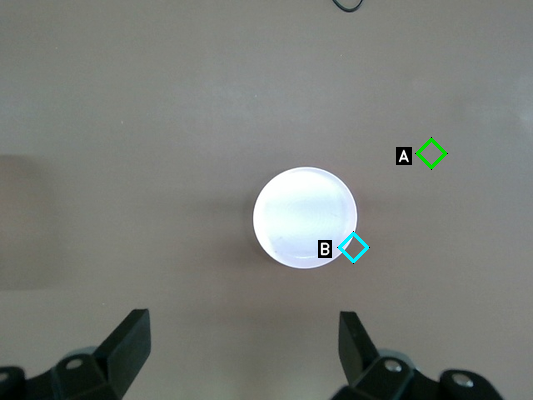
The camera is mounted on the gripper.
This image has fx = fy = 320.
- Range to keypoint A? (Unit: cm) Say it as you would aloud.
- Fifty-seven centimetres.
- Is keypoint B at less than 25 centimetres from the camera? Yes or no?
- No.
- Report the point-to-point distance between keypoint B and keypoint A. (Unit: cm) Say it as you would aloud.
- Twenty-two centimetres.
